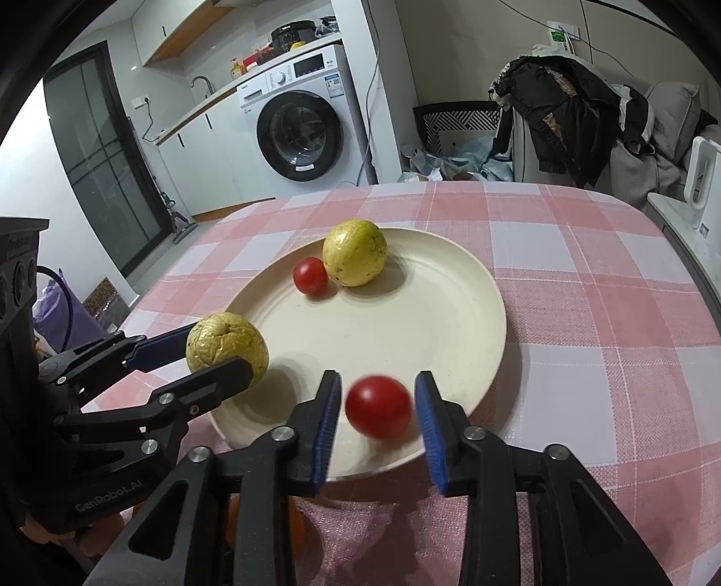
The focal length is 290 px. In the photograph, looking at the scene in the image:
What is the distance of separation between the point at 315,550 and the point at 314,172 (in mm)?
1367

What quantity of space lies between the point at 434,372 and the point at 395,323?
0.149 feet

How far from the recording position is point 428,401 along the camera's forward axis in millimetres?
91

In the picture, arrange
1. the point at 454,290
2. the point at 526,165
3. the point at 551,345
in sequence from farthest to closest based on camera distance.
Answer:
the point at 526,165
the point at 454,290
the point at 551,345

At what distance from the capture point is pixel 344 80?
93.6 cm

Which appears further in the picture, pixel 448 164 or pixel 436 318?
pixel 448 164

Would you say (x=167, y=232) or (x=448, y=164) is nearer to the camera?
(x=448, y=164)

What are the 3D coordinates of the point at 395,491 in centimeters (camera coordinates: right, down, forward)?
(1.5, 9.2, 10.7)

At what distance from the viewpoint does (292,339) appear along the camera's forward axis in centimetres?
19.6

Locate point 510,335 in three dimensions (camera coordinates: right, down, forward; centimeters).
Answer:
(9.1, 2.5, 15.4)

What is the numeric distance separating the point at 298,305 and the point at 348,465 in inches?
5.24

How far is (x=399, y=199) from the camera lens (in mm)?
330

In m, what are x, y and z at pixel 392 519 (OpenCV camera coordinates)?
(0.013, 0.102, 0.097)

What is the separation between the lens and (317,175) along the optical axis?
49.44 inches

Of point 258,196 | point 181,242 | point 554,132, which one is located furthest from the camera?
point 181,242

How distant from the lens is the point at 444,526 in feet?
0.290

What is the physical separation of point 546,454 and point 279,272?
0.225m

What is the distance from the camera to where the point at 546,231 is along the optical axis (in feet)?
0.720

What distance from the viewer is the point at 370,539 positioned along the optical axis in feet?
0.300

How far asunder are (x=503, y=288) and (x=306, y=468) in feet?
0.572

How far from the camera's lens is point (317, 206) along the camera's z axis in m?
0.379

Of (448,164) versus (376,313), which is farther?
(448,164)

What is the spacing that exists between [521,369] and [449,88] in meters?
1.656
